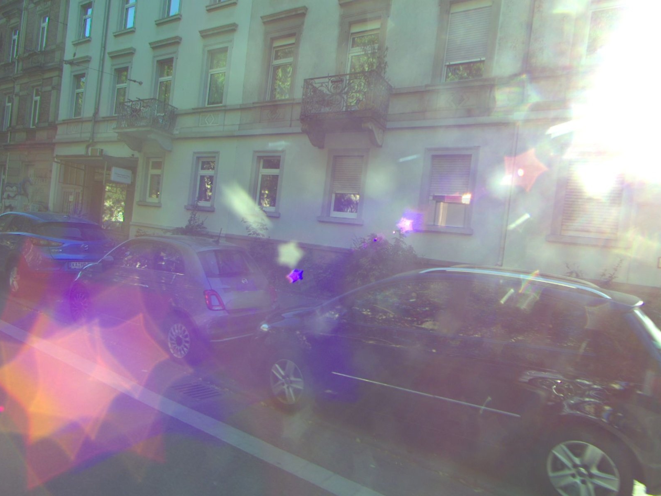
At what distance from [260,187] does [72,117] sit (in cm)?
1217

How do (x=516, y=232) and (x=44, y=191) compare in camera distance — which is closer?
(x=516, y=232)

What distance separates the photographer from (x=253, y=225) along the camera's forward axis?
13.1 meters

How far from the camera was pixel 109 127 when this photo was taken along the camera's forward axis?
17750 mm

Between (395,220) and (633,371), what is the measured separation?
8.04 metres

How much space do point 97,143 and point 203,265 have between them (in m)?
16.2

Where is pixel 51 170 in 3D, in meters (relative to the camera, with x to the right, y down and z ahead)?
(-13.52, -3.58, 20.02)

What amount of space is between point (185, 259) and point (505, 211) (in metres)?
7.05

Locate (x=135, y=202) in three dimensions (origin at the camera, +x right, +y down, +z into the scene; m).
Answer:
(-7.83, -1.74, 16.55)

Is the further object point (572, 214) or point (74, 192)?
point (74, 192)

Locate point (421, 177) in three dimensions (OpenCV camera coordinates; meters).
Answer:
(2.29, -1.70, 10.29)

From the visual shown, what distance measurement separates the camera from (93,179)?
59.6 ft

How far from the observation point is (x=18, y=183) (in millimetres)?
21543

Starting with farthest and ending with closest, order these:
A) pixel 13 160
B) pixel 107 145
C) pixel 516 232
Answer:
pixel 13 160 → pixel 107 145 → pixel 516 232

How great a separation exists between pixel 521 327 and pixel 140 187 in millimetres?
16289

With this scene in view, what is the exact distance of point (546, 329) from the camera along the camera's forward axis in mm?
3061

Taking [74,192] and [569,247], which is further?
[74,192]

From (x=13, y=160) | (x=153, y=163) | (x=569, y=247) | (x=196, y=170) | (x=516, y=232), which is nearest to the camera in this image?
(x=569, y=247)

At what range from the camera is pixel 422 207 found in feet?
33.7

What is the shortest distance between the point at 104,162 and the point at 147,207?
2395mm

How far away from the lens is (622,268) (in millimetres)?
7824

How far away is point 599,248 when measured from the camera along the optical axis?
8.12 meters

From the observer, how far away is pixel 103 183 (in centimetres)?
1840
